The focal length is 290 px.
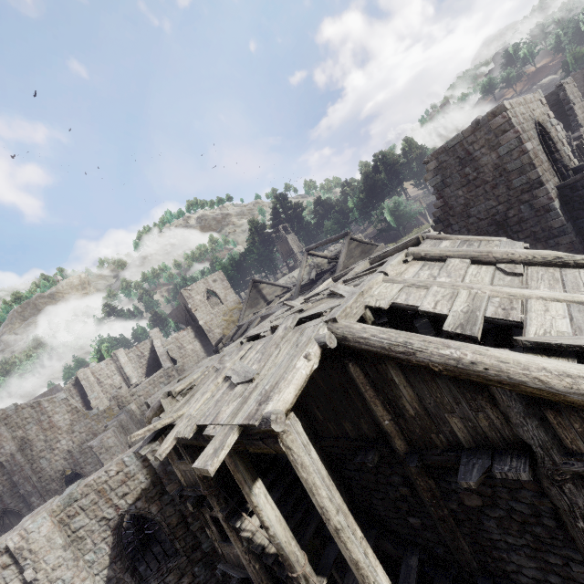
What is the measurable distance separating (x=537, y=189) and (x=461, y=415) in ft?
44.9

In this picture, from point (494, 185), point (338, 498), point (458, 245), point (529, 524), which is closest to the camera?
point (338, 498)

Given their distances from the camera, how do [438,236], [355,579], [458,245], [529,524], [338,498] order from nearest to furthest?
1. [338,498]
2. [529,524]
3. [355,579]
4. [458,245]
5. [438,236]

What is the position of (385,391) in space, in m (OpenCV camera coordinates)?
(1.87, 1.98, 5.84)

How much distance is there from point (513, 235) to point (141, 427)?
3383 cm

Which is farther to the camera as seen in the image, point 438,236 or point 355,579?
point 438,236

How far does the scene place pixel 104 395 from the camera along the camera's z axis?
36.9 meters

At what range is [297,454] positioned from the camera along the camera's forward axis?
459 cm

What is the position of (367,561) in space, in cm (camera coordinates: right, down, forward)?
(119, 425, 460)

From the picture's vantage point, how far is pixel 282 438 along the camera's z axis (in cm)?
459

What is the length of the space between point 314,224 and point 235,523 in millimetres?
67259

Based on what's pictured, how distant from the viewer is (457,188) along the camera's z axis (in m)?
15.9

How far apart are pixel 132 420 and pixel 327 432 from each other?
88.7 ft

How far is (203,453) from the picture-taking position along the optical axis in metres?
4.58

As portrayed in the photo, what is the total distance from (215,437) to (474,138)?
56.2 ft

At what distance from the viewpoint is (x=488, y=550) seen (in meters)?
5.71

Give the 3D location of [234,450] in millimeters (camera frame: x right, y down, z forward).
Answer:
(-1219, 3329, 6141)

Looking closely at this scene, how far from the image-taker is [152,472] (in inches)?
494

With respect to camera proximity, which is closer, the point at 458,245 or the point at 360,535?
the point at 360,535

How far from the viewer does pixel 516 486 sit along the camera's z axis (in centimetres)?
493

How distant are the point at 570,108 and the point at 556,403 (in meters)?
28.1

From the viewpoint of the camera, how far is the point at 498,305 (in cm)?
592

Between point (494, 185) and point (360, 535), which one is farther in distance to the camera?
point (494, 185)
